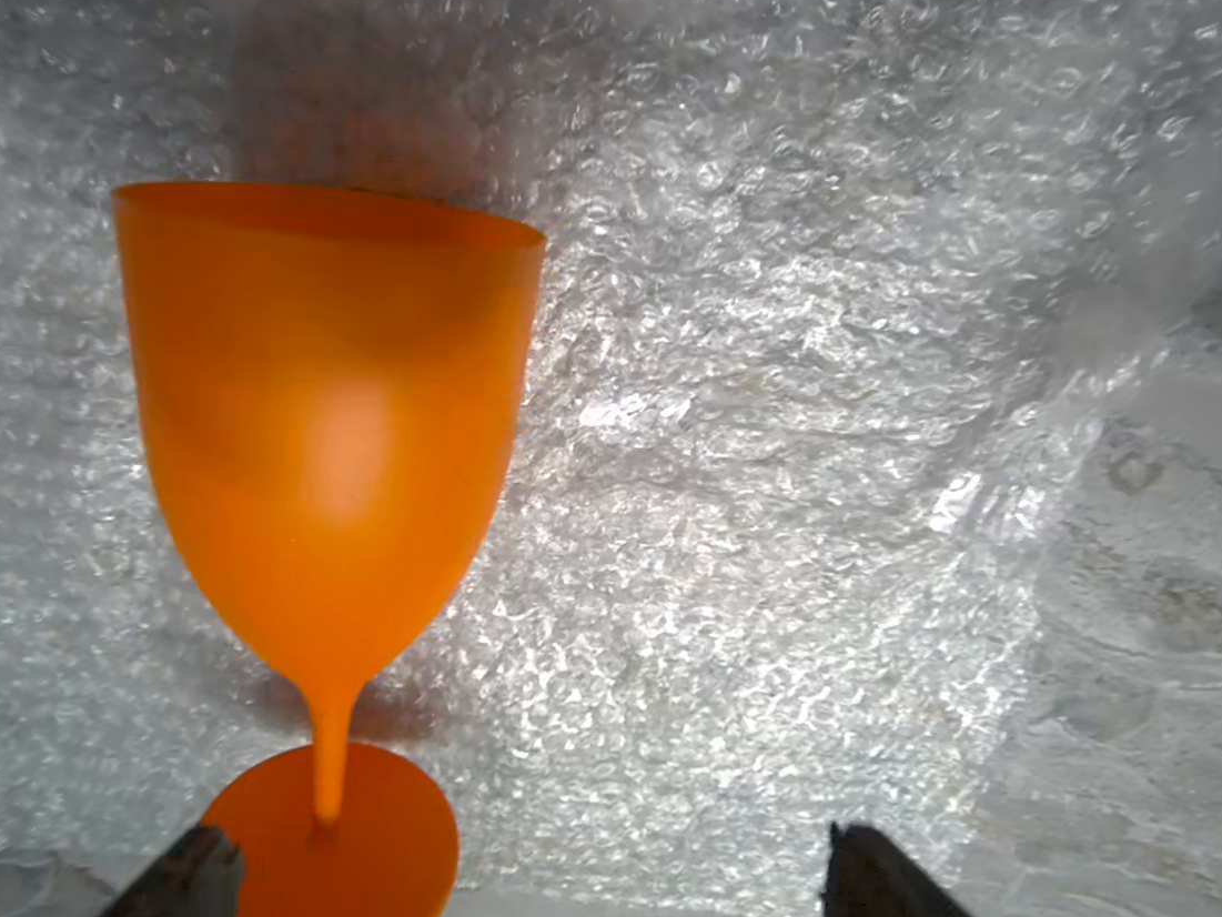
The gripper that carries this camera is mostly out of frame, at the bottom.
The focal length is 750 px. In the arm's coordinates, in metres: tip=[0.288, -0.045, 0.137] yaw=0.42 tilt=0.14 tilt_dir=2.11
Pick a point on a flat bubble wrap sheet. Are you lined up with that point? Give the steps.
Flat bubble wrap sheet: pixel (759, 346)
Spot straight below the gripper: (548, 495)
Error right in the picture ≈ 0.056 m
Error up in the picture ≈ 0.041 m
Picture right, in the arm's axes = (cos(yaw), sin(yaw)) = (cos(0.42), sin(0.42)) = (0.913, 0.408)
Picture up, in the arm's axes = (-sin(yaw), cos(yaw)) = (-0.408, 0.913)
Move = error right × picture right + error up × picture up = 0.056 × (0.913, 0.408) + 0.041 × (-0.408, 0.913) = (0.034, 0.060) m
Goal = tip + move = (0.288, -0.045) + (0.034, 0.060) = (0.322, 0.015) m
Length of the move = √(0.034² + 0.060²) = 0.069 m
Lined up (within 0.02 m)? 0.069 ≥ 0.02, so no
